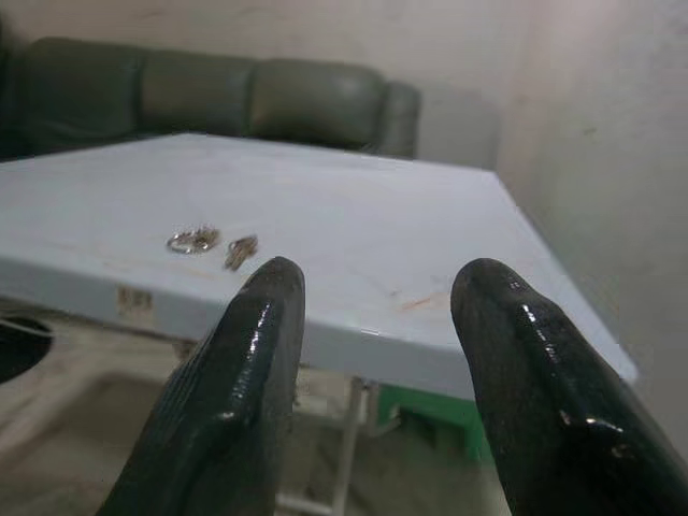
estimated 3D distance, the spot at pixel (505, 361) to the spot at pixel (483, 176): 0.885 meters
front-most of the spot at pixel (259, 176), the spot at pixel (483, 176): the spot at pixel (259, 176)
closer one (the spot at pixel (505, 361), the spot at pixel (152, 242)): the spot at pixel (505, 361)
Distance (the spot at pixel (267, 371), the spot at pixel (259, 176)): 0.714 meters
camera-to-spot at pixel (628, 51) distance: 0.854 meters
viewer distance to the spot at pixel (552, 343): 0.067 meters
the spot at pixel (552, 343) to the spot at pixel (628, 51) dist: 1.034 meters
